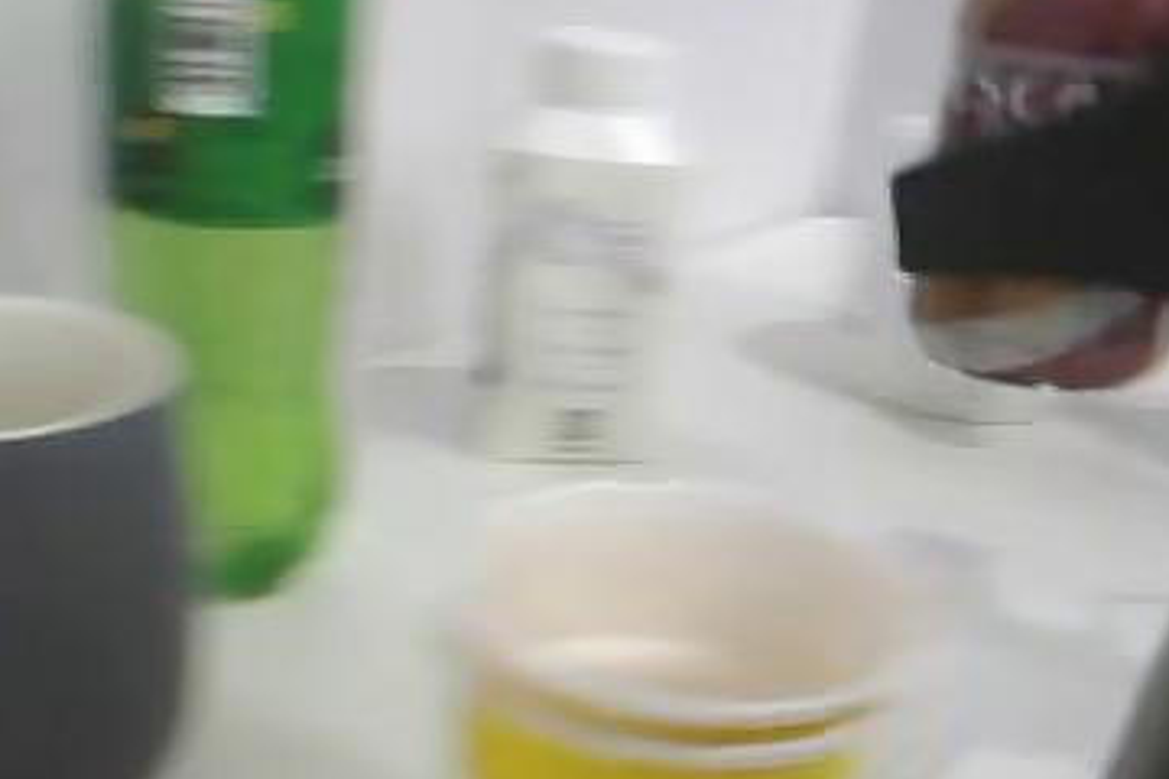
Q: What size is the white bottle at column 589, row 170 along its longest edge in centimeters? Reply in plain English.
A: About 12.2 cm, I think.
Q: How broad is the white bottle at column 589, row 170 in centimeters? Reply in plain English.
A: Something like 5.3 cm.
